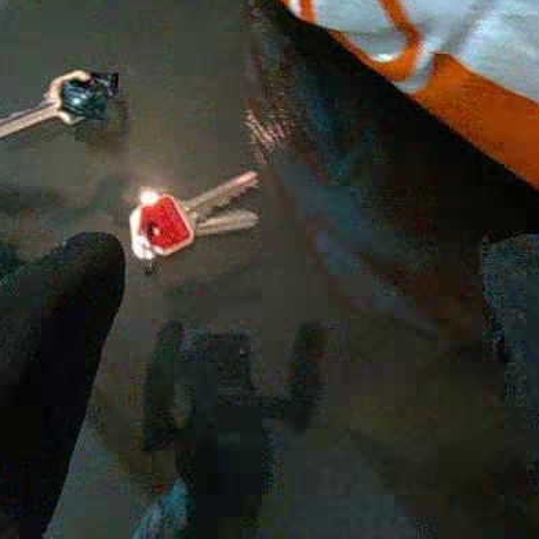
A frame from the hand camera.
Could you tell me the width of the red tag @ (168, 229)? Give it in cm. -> 1.4 cm
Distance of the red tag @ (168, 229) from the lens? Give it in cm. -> 18.7 cm
